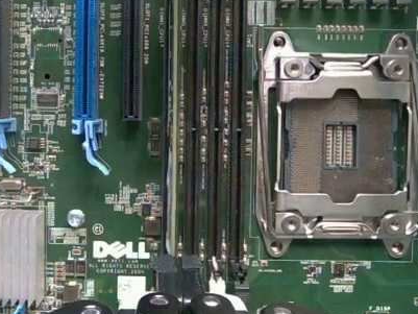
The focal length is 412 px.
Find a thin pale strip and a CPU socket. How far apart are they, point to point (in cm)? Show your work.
Thin pale strip: pixel (173, 121), depth: about 19.0 cm
CPU socket: pixel (342, 143), depth: about 19.2 cm
Gap in the image plane: about 8.0 cm
Depth gap = 19.2 - 19.0 = 0.2 cm
Straight-line distance = sqrt(gap in the image plane^2 + depth gap^2) = sqrt(8.0^2 + 0.2^2) = 8.0 cm
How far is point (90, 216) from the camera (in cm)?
19.5
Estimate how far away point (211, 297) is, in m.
0.10
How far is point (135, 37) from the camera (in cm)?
18.9
